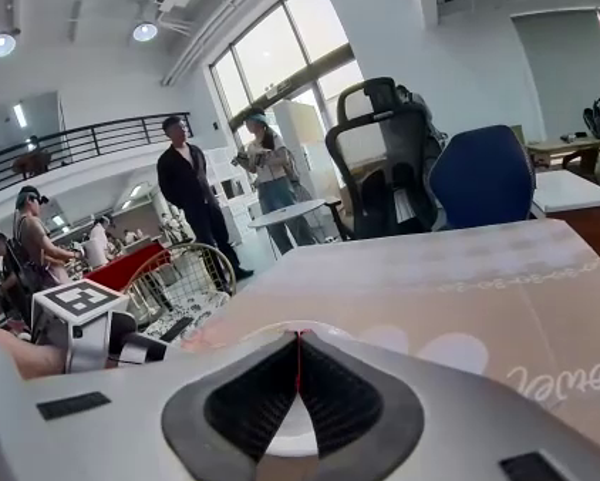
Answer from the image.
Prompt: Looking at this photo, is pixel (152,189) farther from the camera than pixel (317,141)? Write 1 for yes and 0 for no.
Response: 1

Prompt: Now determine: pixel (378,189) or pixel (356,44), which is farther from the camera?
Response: Checking pixel (378,189) against pixel (356,44), the farther from the camera turns out to be pixel (356,44).

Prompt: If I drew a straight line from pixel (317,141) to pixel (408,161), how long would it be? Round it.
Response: Straight-line distance, pixel (317,141) to pixel (408,161): 2.7 m.

